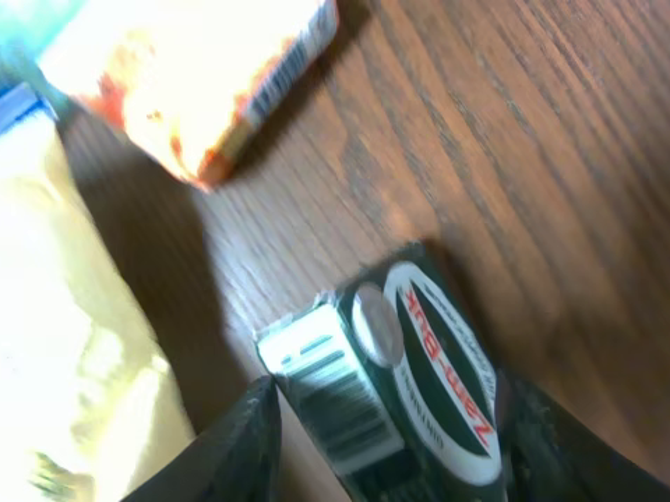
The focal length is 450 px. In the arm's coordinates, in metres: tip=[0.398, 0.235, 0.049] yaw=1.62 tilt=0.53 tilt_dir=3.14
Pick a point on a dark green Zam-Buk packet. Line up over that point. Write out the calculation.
Dark green Zam-Buk packet: at (376, 361)
Going straight down, the gripper lands at: (376, 415)
Error right in the picture ~ 0.001 m
Error up in the picture ~ 0.012 m
Picture right, in the arm's axes = (cos(yaw), sin(yaw)) = (cos(1.62), sin(1.62)) = (-0.049, 0.999)
Picture up, in the arm's axes = (-sin(yaw), cos(yaw)) = (-0.999, -0.049)
Move = error right * picture right + error up * picture up = 0.001 * (-0.049, 0.999) + 0.012 * (-0.999, -0.049) = (-0.012, 0.000) m
Target = tip + move = (0.398, 0.235) + (-0.012, 0.000) = (0.386, 0.235) m
Distance to move = sqrt((-0.012)**2 + 0.000**2) = 0.012 m
Lined up already (within 0.02 m)? 0.012 < 0.02, so yes
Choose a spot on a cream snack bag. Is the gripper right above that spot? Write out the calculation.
Cream snack bag: at (180, 67)
Going straight down, the gripper lands at: (376, 415)
Error right in the picture ~ -0.054 m
Error up in the picture ~ 0.088 m
Picture right, in the arm's axes = (cos(yaw), sin(yaw)) = (cos(1.62), sin(1.62)) = (-0.049, 0.999)
Picture up, in the arm's axes = (-sin(yaw), cos(yaw)) = (-0.999, -0.049)
Move = error right * picture right + error up * picture up = -0.054 * (-0.049, 0.999) + 0.088 * (-0.999, -0.049) = (-0.085, -0.058) m
Target = tip + move = (0.398, 0.235) + (-0.085, -0.058) = (0.313, 0.177) m
Distance to move = sqrt((-0.085)**2 + (-0.058)**2) = 0.103 m
Lined up (within 0.02 m)? 0.103 >= 0.02, so no
